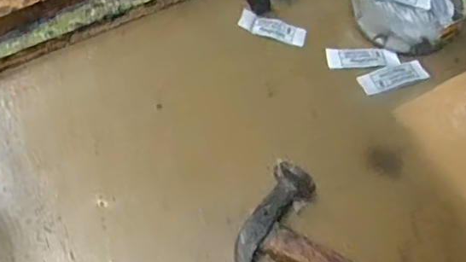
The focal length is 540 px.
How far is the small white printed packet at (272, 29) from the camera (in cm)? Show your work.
Opposite edges: (239, 18), (305, 40)
Actual size: about 6.4 cm
Size in pixels = sqrt((305 - 239)^2 + (40 - 18)^2) = 70 px
Depth = focal length * actual size / size in pixels = 540 * 6.4 / 70 = 49.4 cm
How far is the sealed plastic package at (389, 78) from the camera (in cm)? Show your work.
Opposite edges: (361, 88), (424, 68)
Actual size: about 5.7 cm
Size in pixels = sqrt((424 - 361)^2 + (88 - 68)^2) = 66 px
Depth = focal length * actual size / size in pixels = 540 * 5.7 / 66 = 46.6 cm
